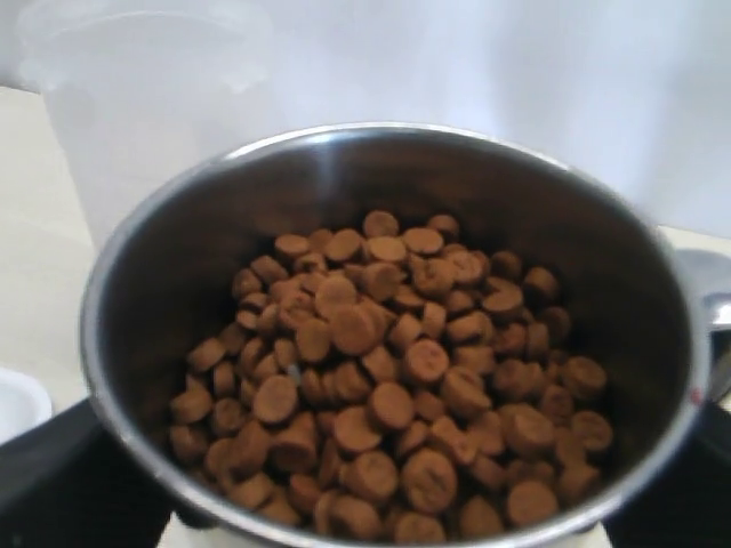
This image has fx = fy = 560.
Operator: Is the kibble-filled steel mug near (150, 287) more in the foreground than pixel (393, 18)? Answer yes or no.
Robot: Yes.
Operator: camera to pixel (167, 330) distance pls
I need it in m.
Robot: 0.097 metres.
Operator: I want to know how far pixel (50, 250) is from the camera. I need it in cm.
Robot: 35.6 centimetres.
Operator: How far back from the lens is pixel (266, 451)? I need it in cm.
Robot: 7.8 centimetres.
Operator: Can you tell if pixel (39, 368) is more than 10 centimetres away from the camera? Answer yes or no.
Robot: Yes.
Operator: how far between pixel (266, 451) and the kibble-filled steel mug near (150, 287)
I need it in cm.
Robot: 3.4 centimetres.
